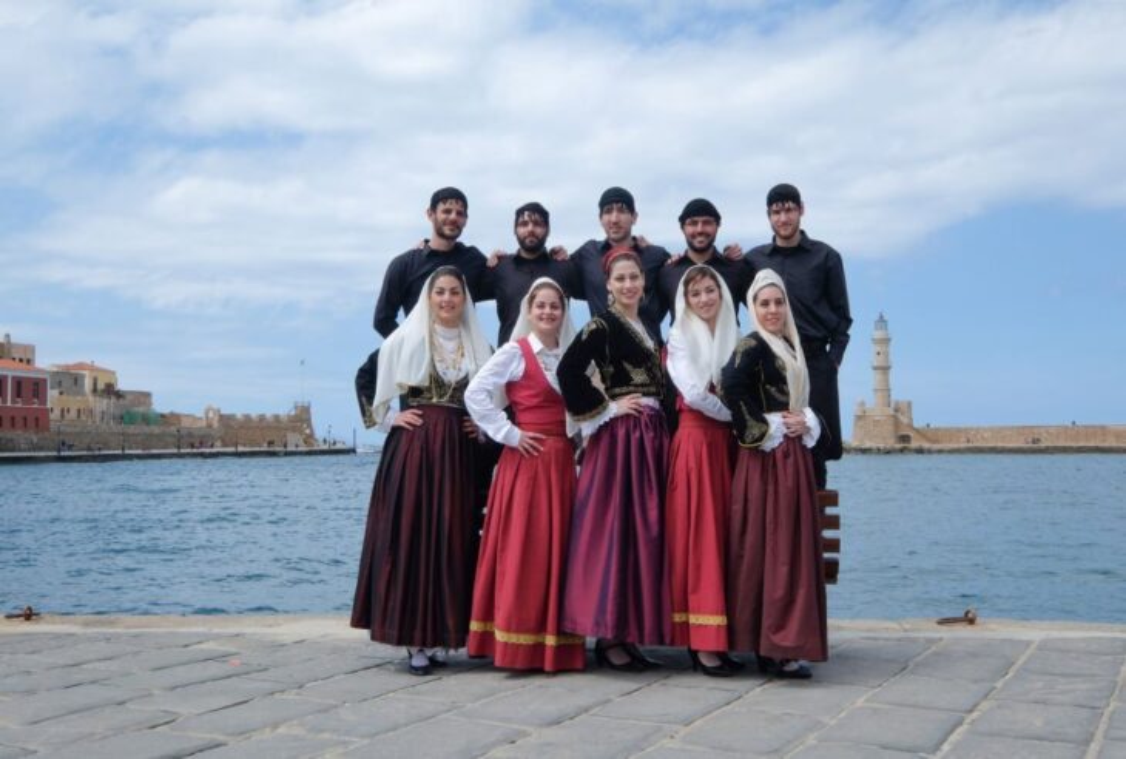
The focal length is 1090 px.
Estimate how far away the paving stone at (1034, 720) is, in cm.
328.9
